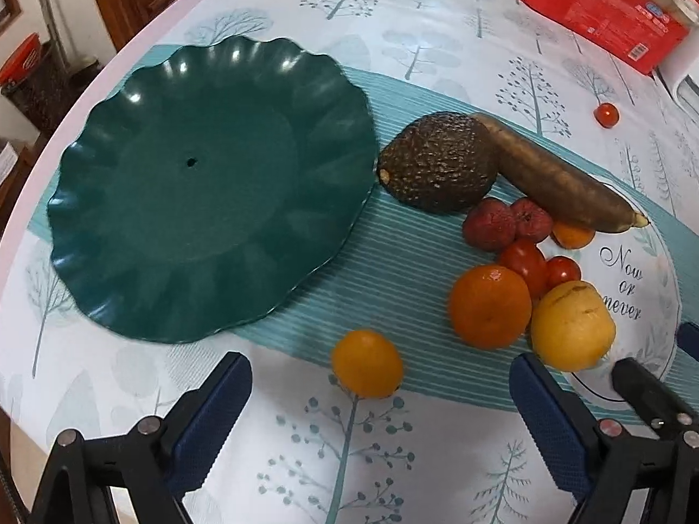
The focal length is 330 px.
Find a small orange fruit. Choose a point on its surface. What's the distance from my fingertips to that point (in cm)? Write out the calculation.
Where the fingertips would meet: at (376, 351), depth ≈ 13.1 cm
Small orange fruit: at (365, 361), depth ≈ 15.5 cm
Ahead = object depth − fingertip depth = 15.5 − 13.1 = 2.4 cm
Right of the fingertips ≈ -0.5 cm
Down from the fingertips ≈ 1.1 cm
Total distance = √(ahead² + right² + down²) = √(2.4² + (-0.5)² + 1.1²) = 2.7 cm
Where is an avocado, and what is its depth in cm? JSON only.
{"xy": [437, 165], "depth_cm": 16.8}
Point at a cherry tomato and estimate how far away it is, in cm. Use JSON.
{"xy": [521, 256], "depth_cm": 18.4}
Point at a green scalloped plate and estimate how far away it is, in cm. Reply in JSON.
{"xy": [215, 182], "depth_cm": 19.1}
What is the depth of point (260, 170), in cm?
19.8
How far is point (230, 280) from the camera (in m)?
0.167
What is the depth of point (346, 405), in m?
0.169
